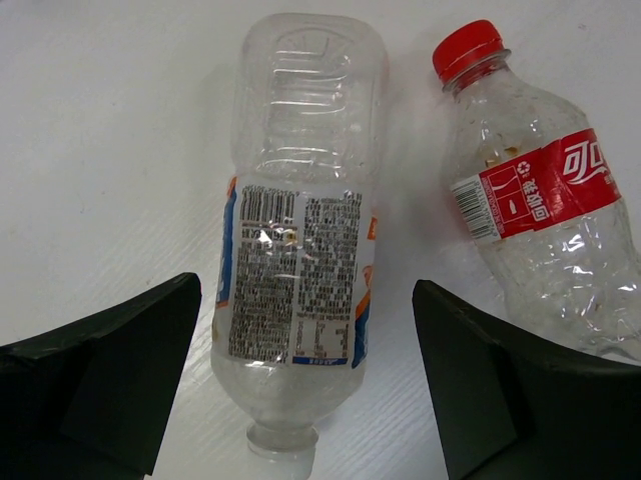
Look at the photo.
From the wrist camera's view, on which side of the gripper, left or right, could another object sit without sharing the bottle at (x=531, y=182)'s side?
Left
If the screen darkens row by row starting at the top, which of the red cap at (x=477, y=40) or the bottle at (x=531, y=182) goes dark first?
The red cap
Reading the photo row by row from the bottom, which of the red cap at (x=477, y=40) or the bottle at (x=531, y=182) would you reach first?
The bottle
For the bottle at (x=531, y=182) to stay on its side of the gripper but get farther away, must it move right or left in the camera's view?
Right
